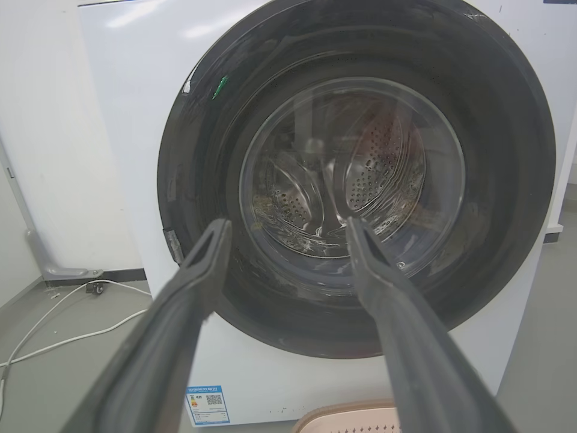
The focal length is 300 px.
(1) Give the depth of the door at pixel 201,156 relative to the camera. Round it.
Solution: ~35cm
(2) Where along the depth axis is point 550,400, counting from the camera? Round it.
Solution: ~59cm
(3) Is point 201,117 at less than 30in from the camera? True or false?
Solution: true
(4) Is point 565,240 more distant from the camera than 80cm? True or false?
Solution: true
